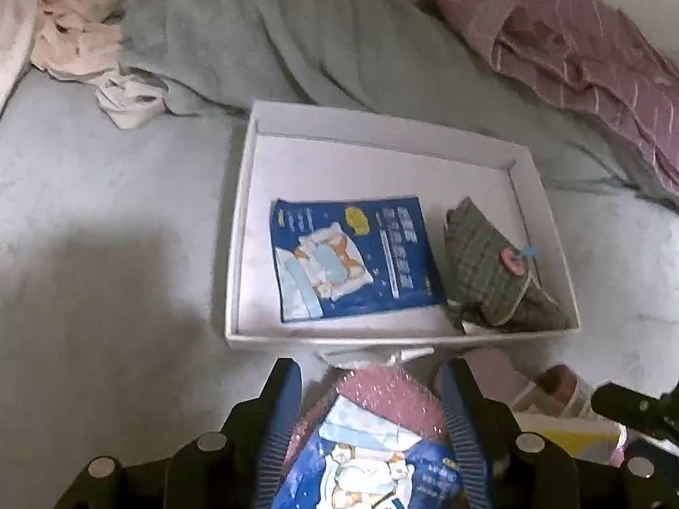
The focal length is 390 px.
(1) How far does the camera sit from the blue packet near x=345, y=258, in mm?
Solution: Its depth is about 291 millimeters.
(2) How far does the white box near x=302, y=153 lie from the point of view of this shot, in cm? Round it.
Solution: Its depth is about 32 centimeters.
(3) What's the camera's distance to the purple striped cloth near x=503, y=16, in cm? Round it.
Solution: The depth is 31 centimeters.
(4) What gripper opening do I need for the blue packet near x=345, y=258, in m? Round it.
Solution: 0.12 meters wide.
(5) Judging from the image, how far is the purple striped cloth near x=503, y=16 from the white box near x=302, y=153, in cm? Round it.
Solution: About 24 centimeters.
